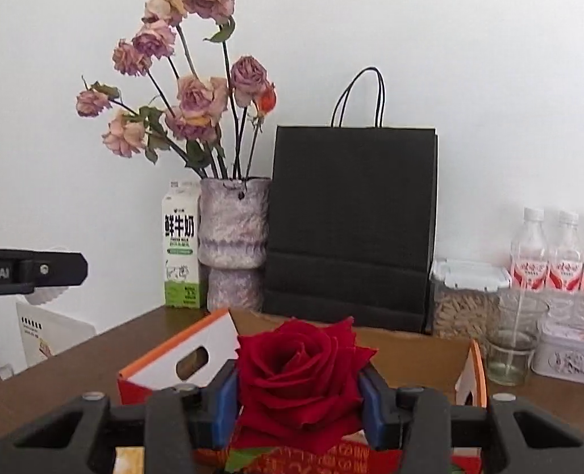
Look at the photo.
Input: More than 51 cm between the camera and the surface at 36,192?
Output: yep
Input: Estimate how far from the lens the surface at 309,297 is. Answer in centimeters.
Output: around 65.1 cm
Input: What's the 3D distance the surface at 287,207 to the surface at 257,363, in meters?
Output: around 0.533 m
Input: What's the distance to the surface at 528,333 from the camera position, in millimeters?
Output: around 506 mm
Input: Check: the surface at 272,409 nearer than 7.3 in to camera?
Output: yep
